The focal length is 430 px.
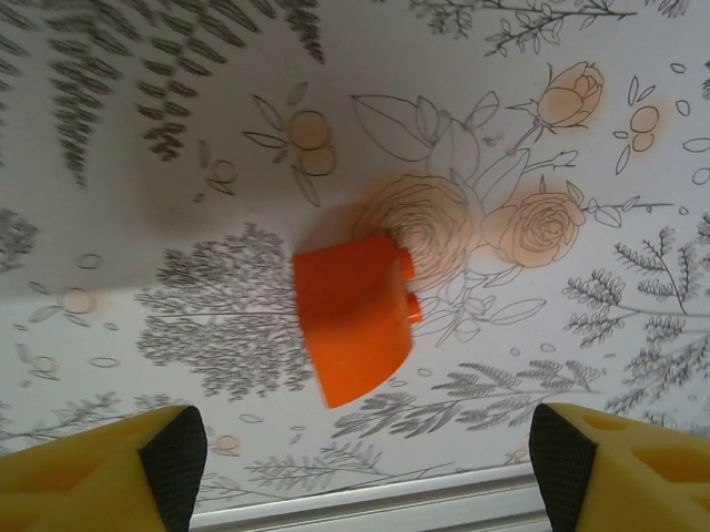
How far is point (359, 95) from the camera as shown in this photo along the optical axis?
0.357ft

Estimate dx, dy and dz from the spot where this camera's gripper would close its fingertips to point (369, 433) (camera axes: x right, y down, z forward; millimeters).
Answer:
(3, 30, 72)

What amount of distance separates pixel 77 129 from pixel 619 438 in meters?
0.130

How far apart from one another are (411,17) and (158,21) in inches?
2.27

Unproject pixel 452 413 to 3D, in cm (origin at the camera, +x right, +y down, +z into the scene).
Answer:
(3.6, 5.8, 16.9)

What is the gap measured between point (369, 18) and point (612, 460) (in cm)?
10.2

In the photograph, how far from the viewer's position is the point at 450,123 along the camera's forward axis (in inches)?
4.56

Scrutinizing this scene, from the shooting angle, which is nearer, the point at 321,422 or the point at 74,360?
the point at 74,360

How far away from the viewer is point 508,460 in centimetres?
18.8

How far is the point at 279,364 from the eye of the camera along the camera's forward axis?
0.471ft

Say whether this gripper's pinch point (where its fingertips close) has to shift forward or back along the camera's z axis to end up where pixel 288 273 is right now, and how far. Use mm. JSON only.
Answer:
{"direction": "forward", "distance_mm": 35}

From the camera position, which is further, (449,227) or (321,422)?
(321,422)

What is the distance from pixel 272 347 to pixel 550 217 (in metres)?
0.097

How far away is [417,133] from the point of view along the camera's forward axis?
0.116 meters

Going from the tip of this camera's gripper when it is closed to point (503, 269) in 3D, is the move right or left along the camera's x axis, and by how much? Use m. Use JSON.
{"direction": "right", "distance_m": 0.045}

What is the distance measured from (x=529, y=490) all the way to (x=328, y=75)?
0.202m

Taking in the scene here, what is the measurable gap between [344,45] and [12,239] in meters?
0.098

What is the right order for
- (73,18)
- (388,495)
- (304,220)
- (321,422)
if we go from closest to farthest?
(73,18)
(304,220)
(321,422)
(388,495)

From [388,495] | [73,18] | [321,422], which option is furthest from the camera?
[388,495]

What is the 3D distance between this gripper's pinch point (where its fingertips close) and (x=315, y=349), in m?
0.022

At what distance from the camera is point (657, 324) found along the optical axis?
0.539 feet

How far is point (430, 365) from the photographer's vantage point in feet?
0.508

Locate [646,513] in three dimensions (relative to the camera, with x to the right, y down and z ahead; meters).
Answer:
(0.039, 0.033, 0.058)

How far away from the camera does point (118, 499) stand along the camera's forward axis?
0.207 ft

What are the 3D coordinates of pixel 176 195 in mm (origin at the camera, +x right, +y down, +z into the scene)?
(-48, -19, 113)

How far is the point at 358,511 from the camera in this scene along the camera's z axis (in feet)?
0.624

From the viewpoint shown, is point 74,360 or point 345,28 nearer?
point 345,28
